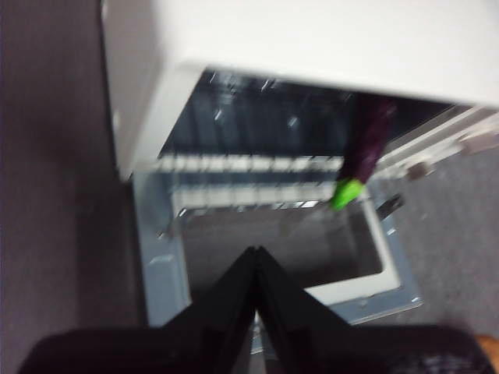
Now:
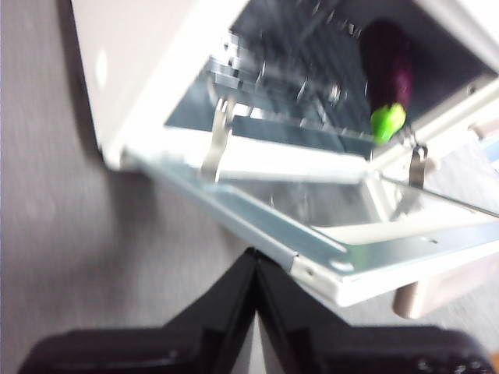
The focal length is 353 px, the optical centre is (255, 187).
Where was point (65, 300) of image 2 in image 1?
[108, 260]
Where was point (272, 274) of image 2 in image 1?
on the gripper
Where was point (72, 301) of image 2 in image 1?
[113, 261]
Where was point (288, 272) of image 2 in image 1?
moved
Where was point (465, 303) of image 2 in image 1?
[466, 290]
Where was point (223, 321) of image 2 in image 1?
on the gripper
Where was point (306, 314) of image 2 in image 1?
on the gripper
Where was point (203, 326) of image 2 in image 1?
on the gripper
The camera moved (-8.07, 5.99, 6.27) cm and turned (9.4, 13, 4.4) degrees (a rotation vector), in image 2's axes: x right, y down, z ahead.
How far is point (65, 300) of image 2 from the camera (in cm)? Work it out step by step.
Same point in image 1: (108, 260)
Lens distortion: small
Corrected for the turn = (108, 260) rotated by (-9.4, -13, -4.4) degrees = (0, 355)
Disparity in x = 0 - 65 = -65 px
Pixels from centre = 0 - 255 = -255 px
Depth = (focal length · move right - pixels from centre · move ahead) / disparity = (353 · (-8.07) - (-255) · 6.27) / (-65) = (-2848.71 - (-1598.85)) / (-65) = -1249.86 / (-65) = 19.2 cm
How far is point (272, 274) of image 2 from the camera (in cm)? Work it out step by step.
Same point in image 1: it moves with the camera, so can't triangulate
Estimated depth ≈ 10.5 cm
